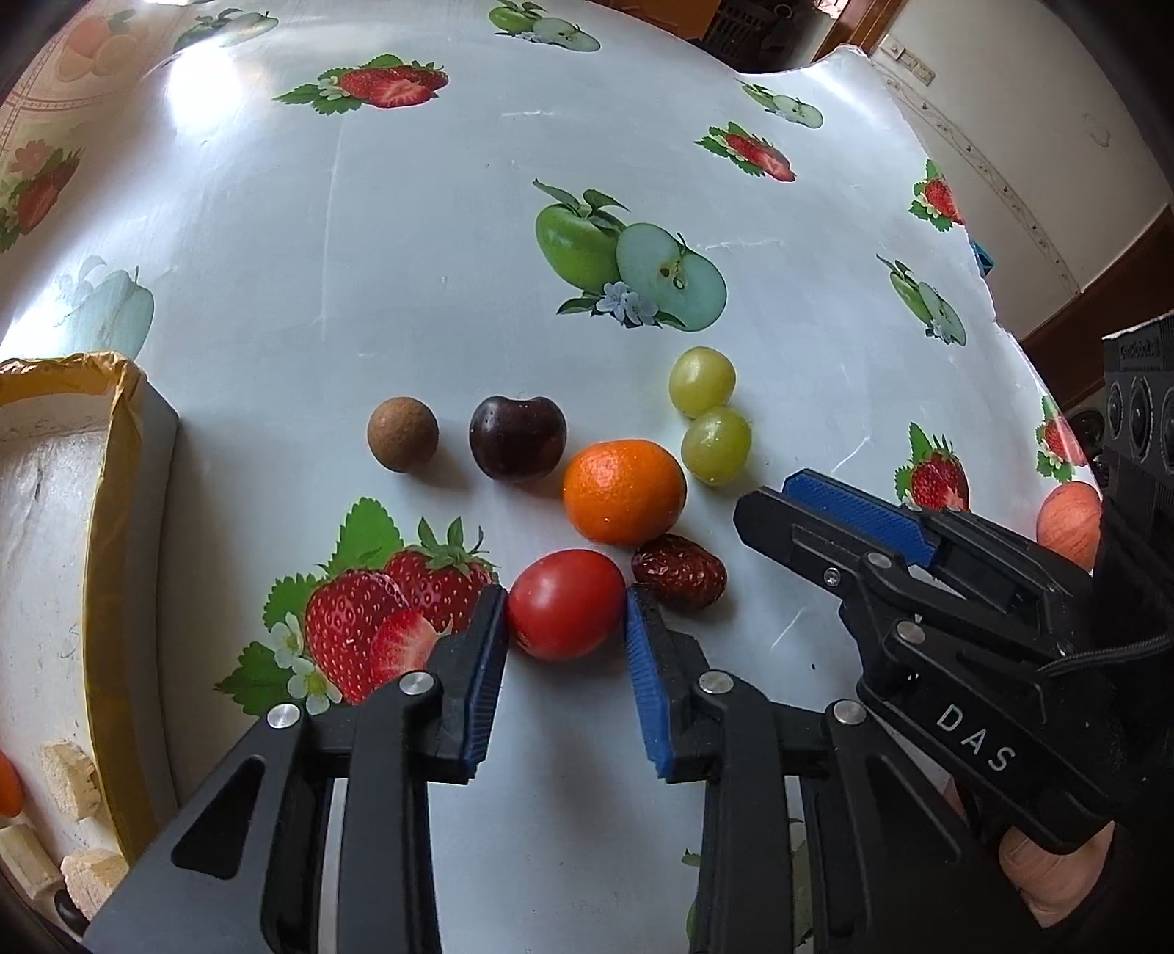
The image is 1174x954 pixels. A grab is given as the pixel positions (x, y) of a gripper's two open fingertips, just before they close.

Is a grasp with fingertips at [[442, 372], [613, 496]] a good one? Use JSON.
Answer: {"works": false, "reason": "blocked"}

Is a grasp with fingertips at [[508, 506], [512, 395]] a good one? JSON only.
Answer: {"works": true}

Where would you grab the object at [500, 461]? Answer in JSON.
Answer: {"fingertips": [[513, 518], [516, 387]]}

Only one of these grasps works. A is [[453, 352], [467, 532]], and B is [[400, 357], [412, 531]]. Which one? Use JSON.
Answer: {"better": "B", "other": "slips"}

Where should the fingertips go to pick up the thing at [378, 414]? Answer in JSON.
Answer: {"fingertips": [[405, 379], [405, 502]]}

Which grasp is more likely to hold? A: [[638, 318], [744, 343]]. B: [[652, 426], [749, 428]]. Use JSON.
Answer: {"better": "B", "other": "misses"}

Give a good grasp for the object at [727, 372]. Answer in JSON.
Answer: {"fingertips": [[649, 412], [752, 423]]}

